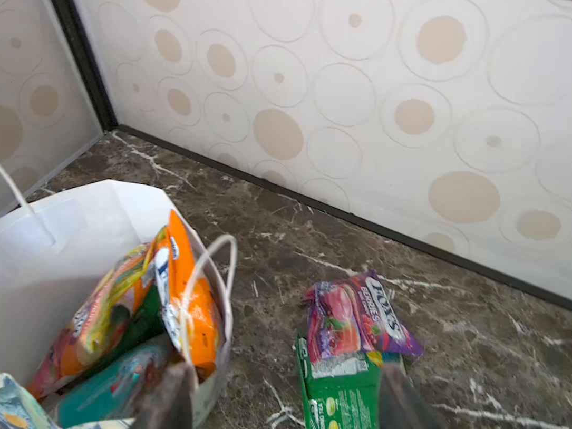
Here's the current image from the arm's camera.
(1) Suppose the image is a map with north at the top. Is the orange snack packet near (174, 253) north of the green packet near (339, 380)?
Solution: yes
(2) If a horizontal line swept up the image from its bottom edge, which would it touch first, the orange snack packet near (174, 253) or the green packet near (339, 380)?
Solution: the green packet
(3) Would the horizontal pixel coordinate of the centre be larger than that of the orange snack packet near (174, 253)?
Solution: yes
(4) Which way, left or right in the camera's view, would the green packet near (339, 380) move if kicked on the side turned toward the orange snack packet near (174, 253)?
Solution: right
